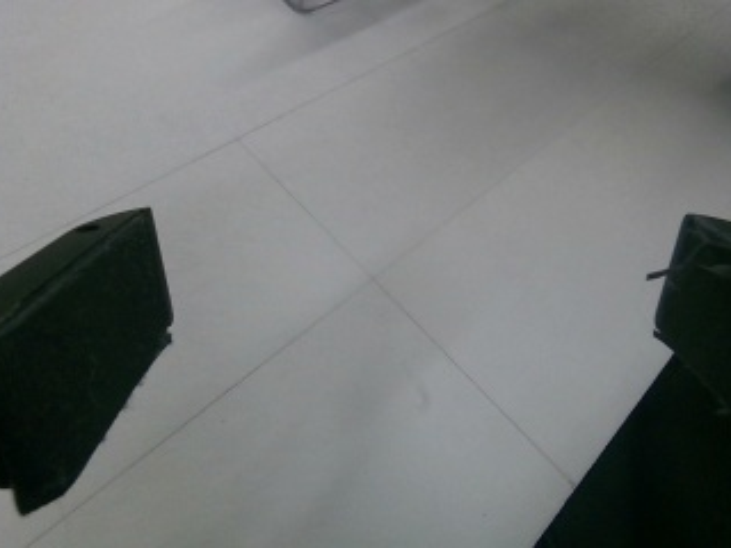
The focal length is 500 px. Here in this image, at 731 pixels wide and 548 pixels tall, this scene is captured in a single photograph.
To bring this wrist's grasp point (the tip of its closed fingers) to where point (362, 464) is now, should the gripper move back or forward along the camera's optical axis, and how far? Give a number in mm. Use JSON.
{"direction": "forward", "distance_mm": 61}

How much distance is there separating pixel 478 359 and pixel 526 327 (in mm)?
27

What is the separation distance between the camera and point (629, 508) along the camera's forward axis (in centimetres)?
17.5

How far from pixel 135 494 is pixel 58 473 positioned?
4.13 inches

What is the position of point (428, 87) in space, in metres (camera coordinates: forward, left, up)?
(0.265, -0.034, 0.100)

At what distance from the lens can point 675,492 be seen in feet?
0.592

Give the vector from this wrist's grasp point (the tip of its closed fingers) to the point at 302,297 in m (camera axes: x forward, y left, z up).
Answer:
(0.088, 0.032, -0.014)

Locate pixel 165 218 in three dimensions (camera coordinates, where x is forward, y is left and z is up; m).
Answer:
(0.204, 0.081, 0.023)

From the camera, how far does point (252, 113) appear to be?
0.238m

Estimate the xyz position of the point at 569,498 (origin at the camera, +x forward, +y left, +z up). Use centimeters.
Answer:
(17.3, -7.3, -8.0)

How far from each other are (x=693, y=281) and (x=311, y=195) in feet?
0.543

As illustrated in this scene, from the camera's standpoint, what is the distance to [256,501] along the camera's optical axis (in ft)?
0.521

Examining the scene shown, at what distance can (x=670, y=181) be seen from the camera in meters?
0.259

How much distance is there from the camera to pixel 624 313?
21.5cm

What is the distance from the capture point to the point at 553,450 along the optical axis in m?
0.181

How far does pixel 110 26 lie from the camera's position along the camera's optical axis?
0.252 metres

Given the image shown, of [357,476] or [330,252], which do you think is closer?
[357,476]

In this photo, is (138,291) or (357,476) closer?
(138,291)

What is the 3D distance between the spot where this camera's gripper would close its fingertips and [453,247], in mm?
115

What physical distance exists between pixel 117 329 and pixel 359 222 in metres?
0.148

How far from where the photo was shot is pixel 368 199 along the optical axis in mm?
223

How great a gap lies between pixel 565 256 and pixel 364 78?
0.449 feet

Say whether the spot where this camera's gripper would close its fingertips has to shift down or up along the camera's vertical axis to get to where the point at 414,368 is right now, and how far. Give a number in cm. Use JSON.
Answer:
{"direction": "down", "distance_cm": 4.1}

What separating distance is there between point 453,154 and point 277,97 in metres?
0.091

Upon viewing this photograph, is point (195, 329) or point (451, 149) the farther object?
point (451, 149)

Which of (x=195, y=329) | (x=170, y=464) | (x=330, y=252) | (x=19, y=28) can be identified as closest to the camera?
(x=170, y=464)

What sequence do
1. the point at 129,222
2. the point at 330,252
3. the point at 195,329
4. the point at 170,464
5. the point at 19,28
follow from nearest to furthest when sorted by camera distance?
the point at 129,222 < the point at 170,464 < the point at 195,329 < the point at 330,252 < the point at 19,28
